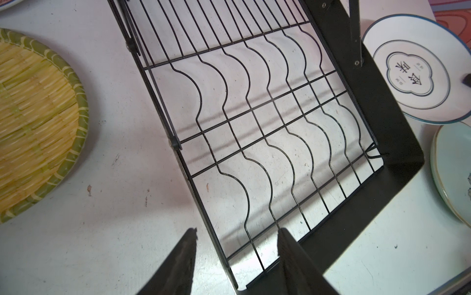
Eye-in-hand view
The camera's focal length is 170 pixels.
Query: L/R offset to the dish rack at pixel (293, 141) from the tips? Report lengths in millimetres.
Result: The off-center distance of the dish rack at pixel (293, 141) from the gripper centerline is 81 mm right.
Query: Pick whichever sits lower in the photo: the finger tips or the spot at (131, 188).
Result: The finger tips are lower in the photo.
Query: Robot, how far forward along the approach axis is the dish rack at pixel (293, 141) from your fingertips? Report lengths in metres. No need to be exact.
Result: Measured along the approach axis, the fingertips are short of the dish rack at pixel (293, 141) by 0.14 m.
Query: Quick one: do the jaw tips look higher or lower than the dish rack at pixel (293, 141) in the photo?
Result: In the photo, the jaw tips appear lower than the dish rack at pixel (293, 141).
